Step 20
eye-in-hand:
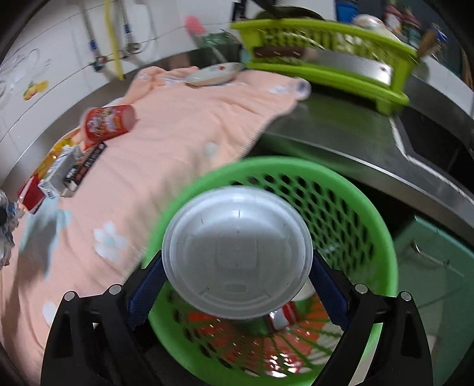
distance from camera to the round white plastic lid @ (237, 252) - 4 inches
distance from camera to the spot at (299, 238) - 4 inches
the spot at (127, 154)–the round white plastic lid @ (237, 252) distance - 10 inches
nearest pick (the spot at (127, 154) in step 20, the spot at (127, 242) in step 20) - The spot at (127, 242) in step 20
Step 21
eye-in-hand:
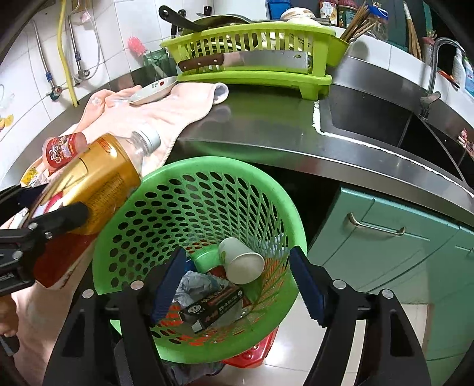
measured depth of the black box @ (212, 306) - 9 inches
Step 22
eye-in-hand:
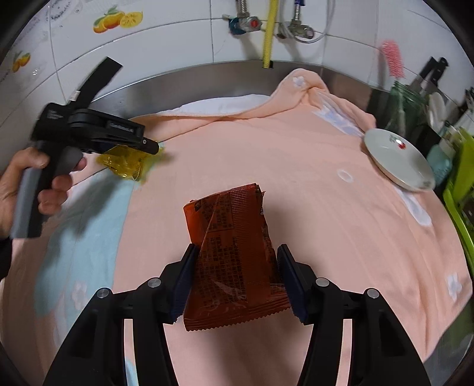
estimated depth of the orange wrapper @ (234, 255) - 4 inches
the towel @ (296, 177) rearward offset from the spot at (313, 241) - 2 inches
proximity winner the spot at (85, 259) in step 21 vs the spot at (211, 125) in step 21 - The spot at (85, 259) in step 21
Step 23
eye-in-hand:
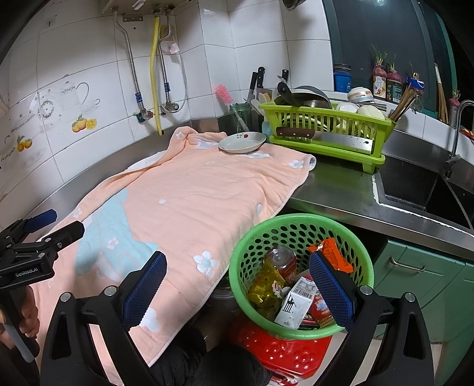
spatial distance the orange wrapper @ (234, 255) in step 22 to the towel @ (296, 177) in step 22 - 7 inches
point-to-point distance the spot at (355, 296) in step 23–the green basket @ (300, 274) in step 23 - 12 inches
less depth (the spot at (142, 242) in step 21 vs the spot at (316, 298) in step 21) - The spot at (316, 298) in step 21
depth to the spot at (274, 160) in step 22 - 10 inches
